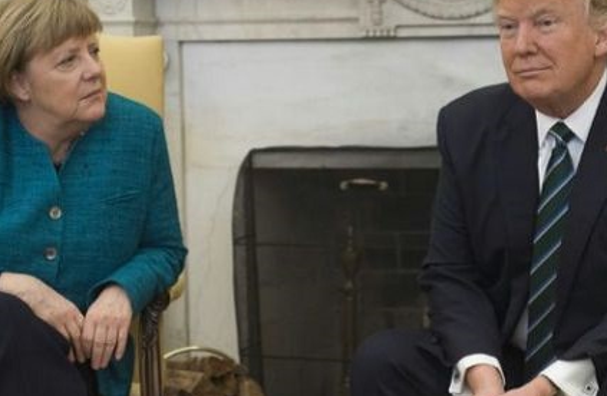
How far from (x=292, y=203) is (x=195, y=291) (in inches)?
12.9

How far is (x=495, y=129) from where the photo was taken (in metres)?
2.69

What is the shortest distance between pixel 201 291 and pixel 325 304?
1.02ft

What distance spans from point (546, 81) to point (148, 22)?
183cm

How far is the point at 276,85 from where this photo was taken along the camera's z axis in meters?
4.24

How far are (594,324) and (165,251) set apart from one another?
2.47 ft

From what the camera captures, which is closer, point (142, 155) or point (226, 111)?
point (142, 155)

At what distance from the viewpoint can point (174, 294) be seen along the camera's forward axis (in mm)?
3014

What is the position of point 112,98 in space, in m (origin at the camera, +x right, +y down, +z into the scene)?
(-0.32, -0.17, 2.96)

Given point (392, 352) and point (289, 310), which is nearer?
point (392, 352)

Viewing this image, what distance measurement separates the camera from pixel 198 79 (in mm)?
4279

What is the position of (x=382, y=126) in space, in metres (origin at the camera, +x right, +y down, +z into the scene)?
(0.19, -0.17, 4.18)

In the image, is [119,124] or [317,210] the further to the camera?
[317,210]

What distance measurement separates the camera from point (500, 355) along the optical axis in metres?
2.56

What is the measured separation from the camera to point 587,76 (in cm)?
261

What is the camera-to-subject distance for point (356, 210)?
166 inches

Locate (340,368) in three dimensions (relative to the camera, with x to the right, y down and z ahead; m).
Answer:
(0.09, 0.42, 4.26)

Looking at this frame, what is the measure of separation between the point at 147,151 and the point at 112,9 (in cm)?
132

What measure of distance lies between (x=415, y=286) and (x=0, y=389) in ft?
5.92

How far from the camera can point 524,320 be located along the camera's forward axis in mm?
2621

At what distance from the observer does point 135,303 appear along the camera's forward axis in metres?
2.77
